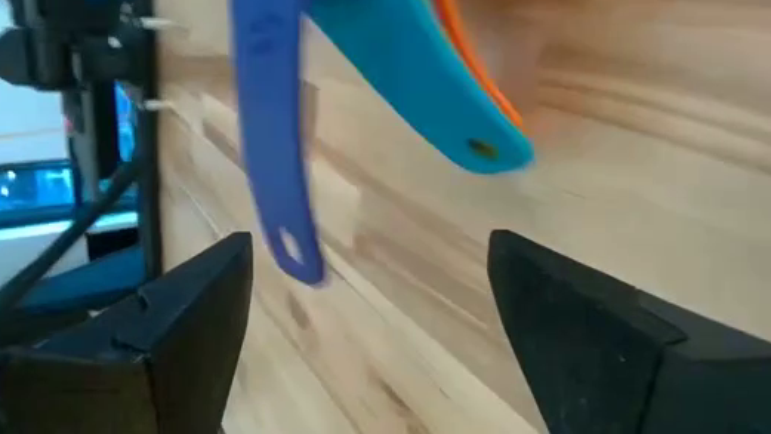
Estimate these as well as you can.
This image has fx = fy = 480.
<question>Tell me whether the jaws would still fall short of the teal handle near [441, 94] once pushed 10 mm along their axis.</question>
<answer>Yes</answer>
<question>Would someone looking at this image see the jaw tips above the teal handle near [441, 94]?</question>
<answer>No.</answer>
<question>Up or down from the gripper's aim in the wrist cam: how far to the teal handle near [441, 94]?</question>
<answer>You need 30 mm up.</answer>
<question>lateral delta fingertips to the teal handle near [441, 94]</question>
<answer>19 mm to the right.</answer>
